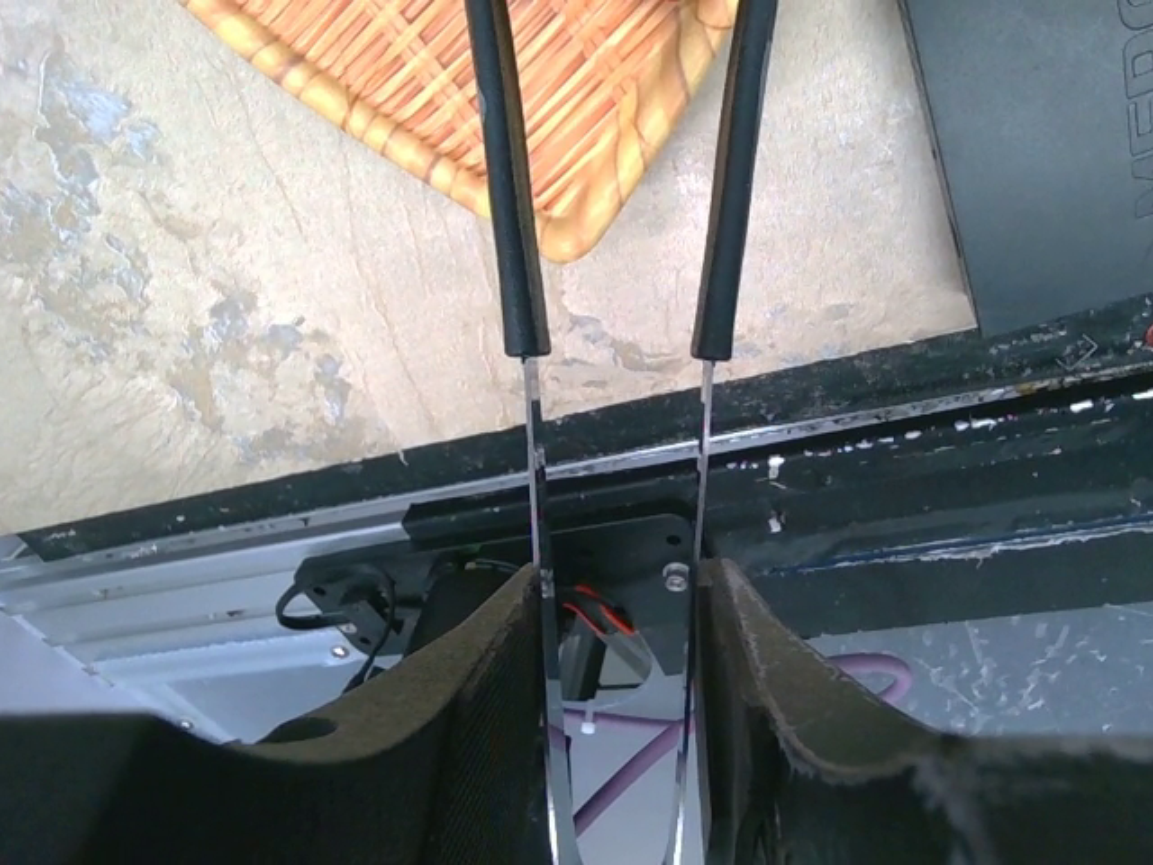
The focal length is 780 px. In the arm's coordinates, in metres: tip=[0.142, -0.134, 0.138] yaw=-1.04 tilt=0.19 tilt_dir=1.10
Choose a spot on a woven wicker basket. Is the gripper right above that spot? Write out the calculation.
Woven wicker basket: at (611, 109)
Where the gripper would land: (690, 259)
Error right in the picture: about -0.019 m
Error up in the picture: about 0.055 m
Picture right, in the arm's axes = (cos(yaw), sin(yaw)) = (cos(-1.04), sin(-1.04)) = (0.506, -0.862)
Picture up, in the arm's axes = (-sin(yaw), cos(yaw)) = (0.862, 0.506)
Move = error right * picture right + error up * picture up = -0.019 * (0.506, -0.862) + 0.055 * (0.862, 0.506) = (0.038, 0.044) m
Goal = tip + move = (0.142, -0.134) + (0.038, 0.044) = (0.180, -0.090) m
Distance to move = sqrt(0.038^2 + 0.044^2) = 0.058 m
Lined up (within 0.02 m)? 0.058 >= 0.02, so no
